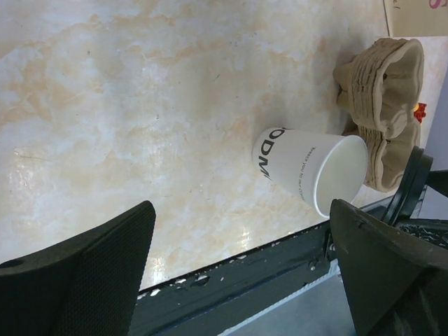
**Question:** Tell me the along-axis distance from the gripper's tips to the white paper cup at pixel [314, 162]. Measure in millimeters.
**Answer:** Roughly 113 mm ahead of the tips.

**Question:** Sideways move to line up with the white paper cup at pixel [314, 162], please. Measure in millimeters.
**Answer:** Just about 70 mm to the right.

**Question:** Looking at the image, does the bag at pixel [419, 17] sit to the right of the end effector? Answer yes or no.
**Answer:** Yes.

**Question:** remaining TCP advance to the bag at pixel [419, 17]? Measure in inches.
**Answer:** Looks like 14.1 in.

